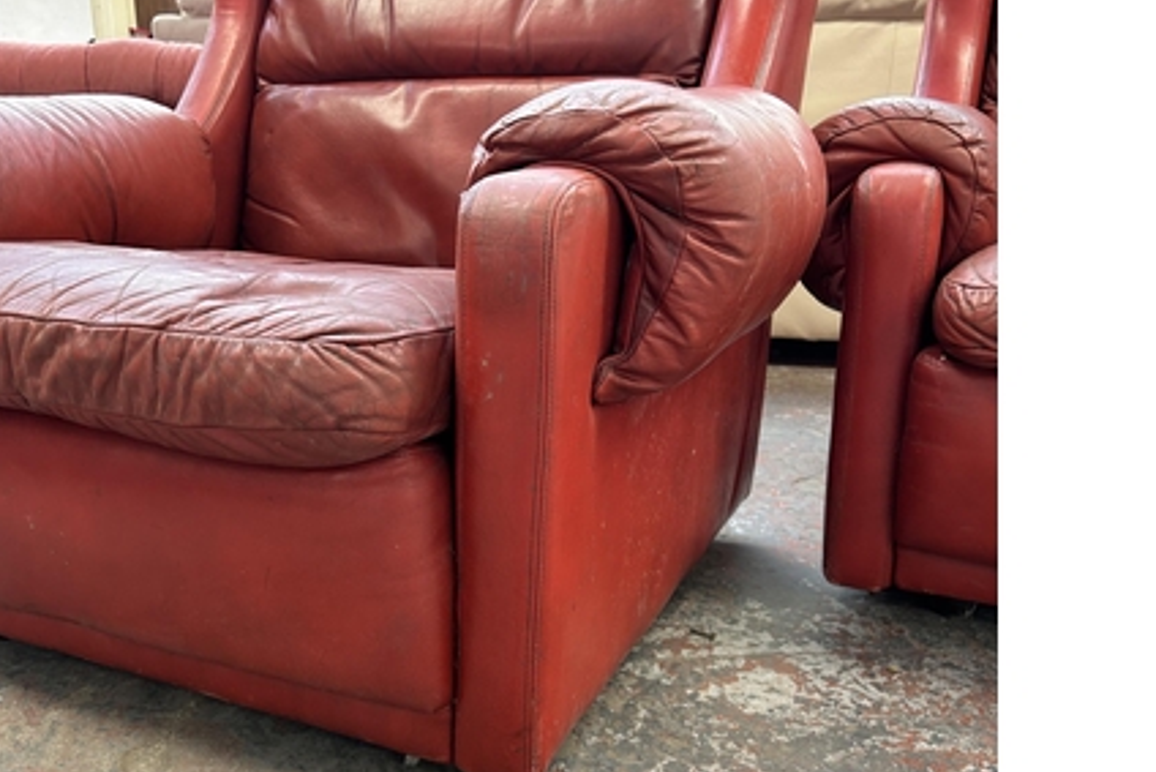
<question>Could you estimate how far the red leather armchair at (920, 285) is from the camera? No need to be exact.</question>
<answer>1.6 m</answer>
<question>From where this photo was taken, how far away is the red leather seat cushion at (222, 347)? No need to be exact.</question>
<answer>1.2 m</answer>
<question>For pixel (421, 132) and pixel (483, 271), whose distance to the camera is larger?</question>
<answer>pixel (421, 132)</answer>
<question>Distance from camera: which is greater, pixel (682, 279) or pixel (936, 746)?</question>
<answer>pixel (936, 746)</answer>
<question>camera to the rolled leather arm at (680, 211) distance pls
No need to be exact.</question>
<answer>1.2 m</answer>
